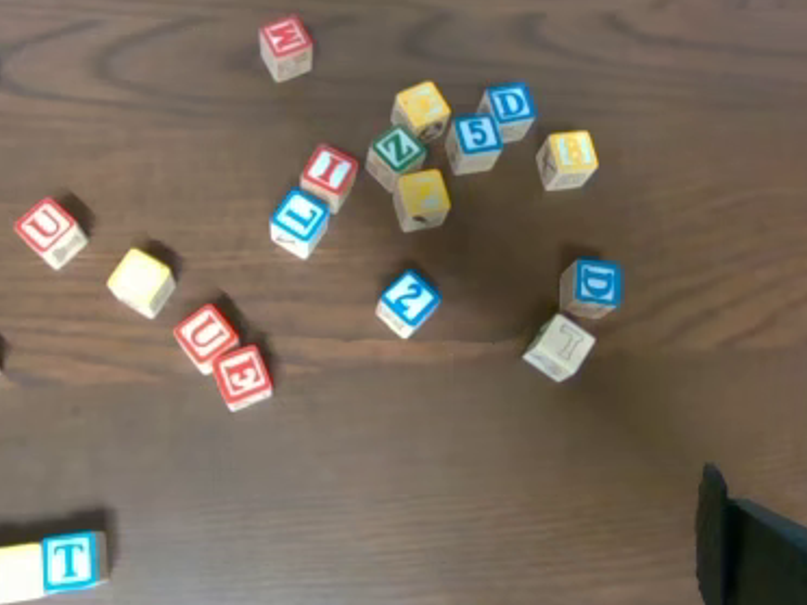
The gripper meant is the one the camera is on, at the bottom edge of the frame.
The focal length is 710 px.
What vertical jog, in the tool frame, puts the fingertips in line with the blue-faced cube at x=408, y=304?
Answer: down 10.7 centimetres
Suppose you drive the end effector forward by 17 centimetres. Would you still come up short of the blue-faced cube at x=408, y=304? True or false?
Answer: true
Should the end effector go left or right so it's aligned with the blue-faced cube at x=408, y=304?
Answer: right
